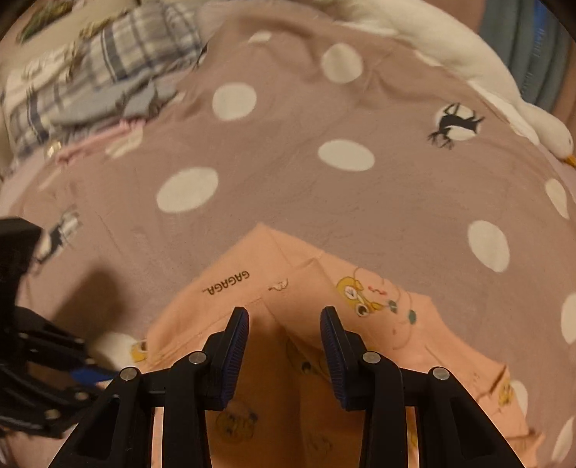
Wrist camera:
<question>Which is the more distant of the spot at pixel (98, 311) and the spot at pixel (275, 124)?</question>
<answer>The spot at pixel (275, 124).</answer>
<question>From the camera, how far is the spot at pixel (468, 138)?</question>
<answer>21.8 centimeters.</answer>
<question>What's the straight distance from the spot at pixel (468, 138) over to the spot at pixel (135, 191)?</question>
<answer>39.4 centimeters.</answer>
